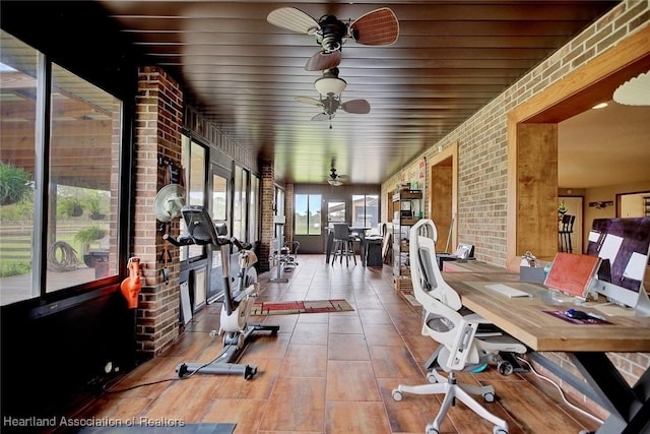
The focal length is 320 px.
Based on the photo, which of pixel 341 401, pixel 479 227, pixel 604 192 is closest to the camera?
pixel 341 401

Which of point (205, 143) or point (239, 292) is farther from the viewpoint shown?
point (205, 143)

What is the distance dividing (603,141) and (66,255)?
6.90m

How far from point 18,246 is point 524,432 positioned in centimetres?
300

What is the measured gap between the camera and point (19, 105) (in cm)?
175

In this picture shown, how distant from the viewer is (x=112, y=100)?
2.56 m

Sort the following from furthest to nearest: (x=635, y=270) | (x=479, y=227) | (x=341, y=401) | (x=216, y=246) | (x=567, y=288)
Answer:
(x=479, y=227) → (x=216, y=246) → (x=341, y=401) → (x=567, y=288) → (x=635, y=270)

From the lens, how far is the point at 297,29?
1.95 meters

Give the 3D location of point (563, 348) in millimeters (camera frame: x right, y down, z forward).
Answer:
(834, 459, 1133)

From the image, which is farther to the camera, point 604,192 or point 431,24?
point 604,192

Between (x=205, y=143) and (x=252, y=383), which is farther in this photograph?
(x=205, y=143)

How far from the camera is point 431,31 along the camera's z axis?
7.27 feet

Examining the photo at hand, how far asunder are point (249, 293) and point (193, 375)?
78 centimetres

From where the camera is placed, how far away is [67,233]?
7.13ft

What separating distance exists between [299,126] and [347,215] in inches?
302

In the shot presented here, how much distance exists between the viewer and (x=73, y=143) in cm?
222

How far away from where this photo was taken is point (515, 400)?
2143 millimetres

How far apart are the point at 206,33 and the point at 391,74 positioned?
1.55m

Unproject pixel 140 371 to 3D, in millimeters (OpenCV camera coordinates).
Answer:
(-1418, 1187, 2488)

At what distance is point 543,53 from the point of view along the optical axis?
2477 mm

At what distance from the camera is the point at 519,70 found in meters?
2.78

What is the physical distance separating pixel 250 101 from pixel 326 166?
14.4ft

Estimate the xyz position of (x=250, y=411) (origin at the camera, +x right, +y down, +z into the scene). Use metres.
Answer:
(-0.46, 1.20, 2.01)
